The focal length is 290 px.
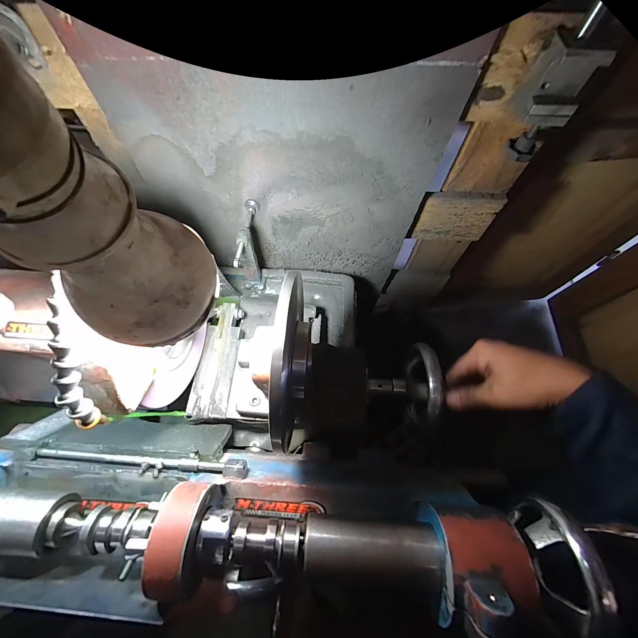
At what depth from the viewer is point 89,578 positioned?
0.839ft

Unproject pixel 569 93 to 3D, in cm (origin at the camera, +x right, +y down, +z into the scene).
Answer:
(26.6, -24.0, 31.3)

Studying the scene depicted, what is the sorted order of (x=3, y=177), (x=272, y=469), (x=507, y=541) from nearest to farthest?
(x=3, y=177)
(x=507, y=541)
(x=272, y=469)

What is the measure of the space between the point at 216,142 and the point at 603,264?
1.168 metres

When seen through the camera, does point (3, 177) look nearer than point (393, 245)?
Yes

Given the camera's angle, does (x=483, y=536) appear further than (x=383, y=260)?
No

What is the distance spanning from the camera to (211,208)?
0.499 metres

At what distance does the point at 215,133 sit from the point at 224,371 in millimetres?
325

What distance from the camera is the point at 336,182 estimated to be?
43.8 cm

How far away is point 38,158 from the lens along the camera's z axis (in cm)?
6.5

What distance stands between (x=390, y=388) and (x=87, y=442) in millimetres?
379

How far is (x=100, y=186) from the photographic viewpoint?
0.295 feet

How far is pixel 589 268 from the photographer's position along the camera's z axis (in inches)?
39.09

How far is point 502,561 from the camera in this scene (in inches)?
8.72

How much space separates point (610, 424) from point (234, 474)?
360mm

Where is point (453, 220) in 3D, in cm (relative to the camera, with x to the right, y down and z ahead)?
(24.0, -17.7, 52.4)

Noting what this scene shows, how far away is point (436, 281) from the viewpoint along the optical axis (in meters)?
0.707

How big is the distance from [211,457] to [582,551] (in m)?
0.332

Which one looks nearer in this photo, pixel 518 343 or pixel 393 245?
pixel 393 245

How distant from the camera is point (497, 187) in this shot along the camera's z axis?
47.3 cm

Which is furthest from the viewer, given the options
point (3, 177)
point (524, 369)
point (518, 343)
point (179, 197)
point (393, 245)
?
point (518, 343)

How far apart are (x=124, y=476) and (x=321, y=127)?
459 millimetres

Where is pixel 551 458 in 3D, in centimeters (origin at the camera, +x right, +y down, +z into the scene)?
(27.4, 16.4, 34.9)
